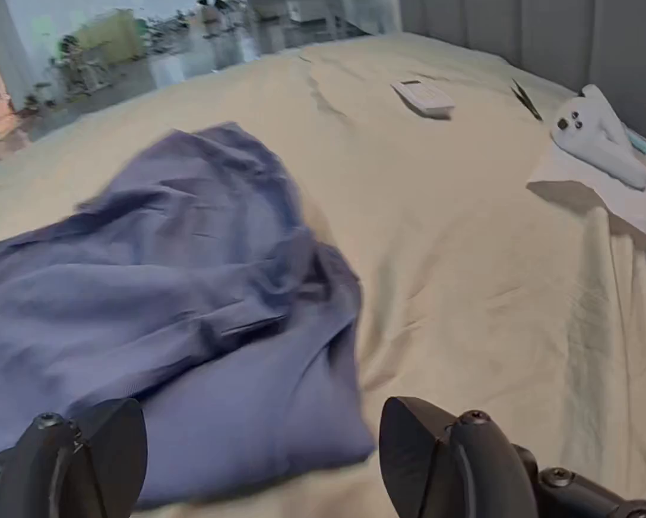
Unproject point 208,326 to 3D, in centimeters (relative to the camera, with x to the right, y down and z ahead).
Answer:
(-5.9, 3.6, 16.8)

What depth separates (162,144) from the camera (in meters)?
0.307

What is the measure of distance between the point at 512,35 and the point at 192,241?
0.656 meters

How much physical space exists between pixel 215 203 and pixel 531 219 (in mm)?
258

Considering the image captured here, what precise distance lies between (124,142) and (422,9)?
0.772 metres

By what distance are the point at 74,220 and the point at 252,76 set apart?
20.47 inches

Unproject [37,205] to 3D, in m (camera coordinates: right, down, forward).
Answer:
(-0.405, -0.078, 0.359)

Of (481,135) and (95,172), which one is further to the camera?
(95,172)

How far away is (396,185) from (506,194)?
9.8 centimetres

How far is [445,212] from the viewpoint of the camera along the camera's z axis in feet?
0.830

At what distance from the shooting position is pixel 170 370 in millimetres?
155

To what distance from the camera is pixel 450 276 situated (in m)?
0.208

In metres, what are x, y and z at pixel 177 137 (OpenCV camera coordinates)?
(-0.148, -0.128, 0.313)

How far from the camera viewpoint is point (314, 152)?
34.2 cm

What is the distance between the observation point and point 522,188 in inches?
10.46

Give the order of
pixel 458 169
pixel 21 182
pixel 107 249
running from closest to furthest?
pixel 107 249
pixel 458 169
pixel 21 182

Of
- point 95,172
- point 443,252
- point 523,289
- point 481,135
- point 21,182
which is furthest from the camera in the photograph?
point 21,182

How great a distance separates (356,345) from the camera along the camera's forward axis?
0.578 feet

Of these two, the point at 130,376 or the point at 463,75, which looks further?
the point at 463,75

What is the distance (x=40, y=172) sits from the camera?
46.6 cm

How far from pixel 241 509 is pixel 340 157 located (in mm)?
299

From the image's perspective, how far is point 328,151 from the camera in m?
0.340
